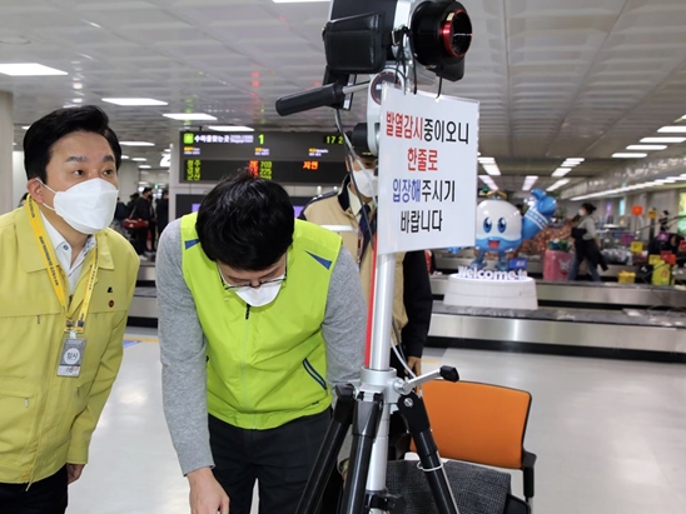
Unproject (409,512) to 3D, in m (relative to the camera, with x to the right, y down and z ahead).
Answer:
(0.18, 0.67, 1.85)

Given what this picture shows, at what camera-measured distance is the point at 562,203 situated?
53.7 m

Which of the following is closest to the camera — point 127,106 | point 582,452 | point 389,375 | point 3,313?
point 389,375

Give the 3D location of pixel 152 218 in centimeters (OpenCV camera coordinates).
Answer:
(-468, -95, 1700)

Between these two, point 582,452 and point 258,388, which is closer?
point 258,388

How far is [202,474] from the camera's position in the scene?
5.25 feet

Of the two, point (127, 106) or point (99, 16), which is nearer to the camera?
point (99, 16)

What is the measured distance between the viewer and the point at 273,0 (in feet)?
17.0

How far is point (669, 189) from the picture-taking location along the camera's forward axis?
31.2 metres

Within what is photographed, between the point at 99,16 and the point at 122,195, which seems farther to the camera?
the point at 122,195

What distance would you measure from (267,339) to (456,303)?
8.01 meters

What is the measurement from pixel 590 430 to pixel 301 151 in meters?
6.78

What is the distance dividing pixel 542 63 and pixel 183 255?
623cm

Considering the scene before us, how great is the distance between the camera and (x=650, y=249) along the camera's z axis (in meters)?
18.5

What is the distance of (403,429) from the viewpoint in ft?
9.20

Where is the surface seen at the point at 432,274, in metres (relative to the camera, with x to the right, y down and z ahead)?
(1.75, 0.34, 13.79)

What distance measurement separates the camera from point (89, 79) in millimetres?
8592

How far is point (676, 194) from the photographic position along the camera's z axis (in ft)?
107

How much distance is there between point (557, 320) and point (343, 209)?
5.67m

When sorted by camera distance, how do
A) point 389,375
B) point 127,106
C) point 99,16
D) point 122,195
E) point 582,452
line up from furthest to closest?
point 122,195
point 127,106
point 99,16
point 582,452
point 389,375

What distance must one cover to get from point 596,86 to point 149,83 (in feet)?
17.8

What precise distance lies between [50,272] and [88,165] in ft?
1.00

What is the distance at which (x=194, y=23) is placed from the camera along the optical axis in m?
5.84
